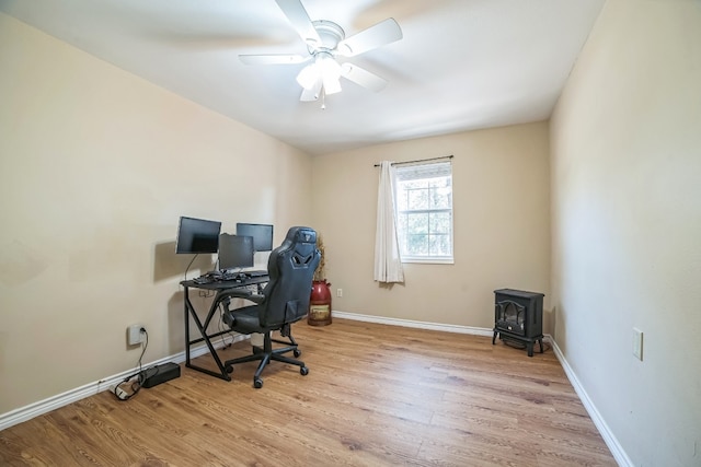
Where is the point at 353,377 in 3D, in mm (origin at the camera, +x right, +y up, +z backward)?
(22, -1187, -2420)

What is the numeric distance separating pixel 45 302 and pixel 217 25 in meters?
2.11

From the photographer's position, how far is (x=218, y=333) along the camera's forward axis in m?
3.00

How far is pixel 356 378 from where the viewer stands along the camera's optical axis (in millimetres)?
2400

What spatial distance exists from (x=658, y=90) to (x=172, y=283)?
11.1ft

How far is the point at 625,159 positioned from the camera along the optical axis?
4.72 feet

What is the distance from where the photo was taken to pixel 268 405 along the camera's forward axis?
2021 millimetres

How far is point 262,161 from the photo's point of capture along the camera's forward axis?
3.69 meters

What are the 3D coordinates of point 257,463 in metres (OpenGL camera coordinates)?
(-0.47, -1.17, -1.49)

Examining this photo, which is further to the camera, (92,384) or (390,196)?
(390,196)

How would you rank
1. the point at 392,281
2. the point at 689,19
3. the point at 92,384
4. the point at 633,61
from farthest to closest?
1. the point at 392,281
2. the point at 92,384
3. the point at 633,61
4. the point at 689,19

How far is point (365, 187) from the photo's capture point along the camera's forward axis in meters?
4.23

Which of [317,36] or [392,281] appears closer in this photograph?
[317,36]

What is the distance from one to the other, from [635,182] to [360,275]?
3.22m

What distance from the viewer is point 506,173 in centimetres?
344

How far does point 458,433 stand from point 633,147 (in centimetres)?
174

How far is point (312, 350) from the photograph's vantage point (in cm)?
301

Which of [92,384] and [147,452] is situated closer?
[147,452]

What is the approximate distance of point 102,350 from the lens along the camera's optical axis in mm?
2203

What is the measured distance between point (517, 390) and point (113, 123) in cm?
368

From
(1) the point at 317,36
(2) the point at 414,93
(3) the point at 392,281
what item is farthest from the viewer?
(3) the point at 392,281

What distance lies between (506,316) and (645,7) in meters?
2.64

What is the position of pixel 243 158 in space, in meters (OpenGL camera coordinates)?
(-1.24, 0.88, -3.43)
